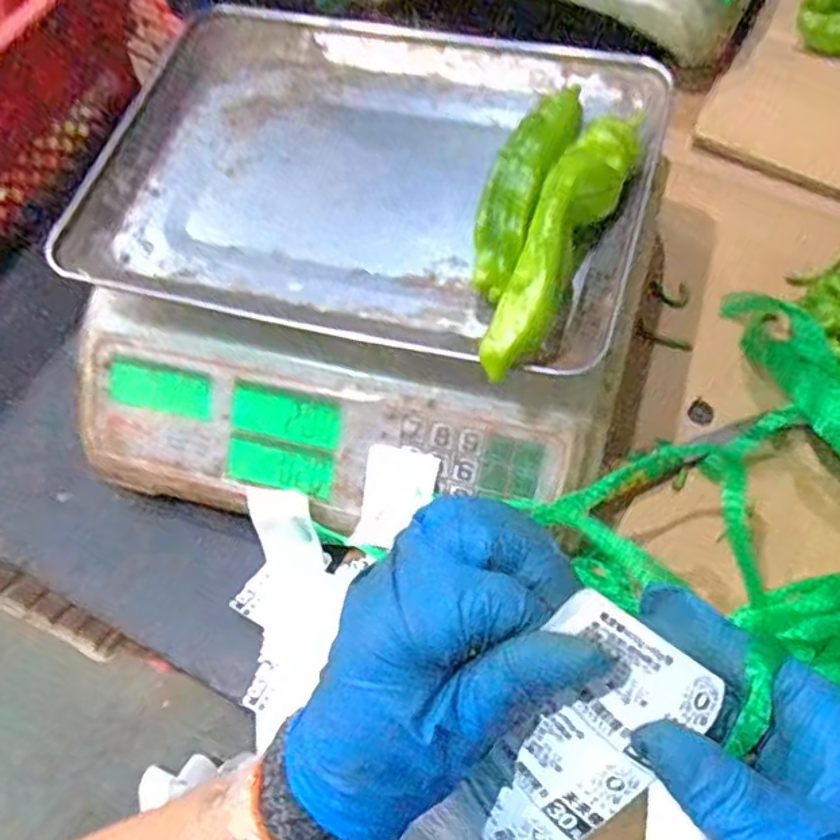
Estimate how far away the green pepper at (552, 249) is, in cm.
40.3
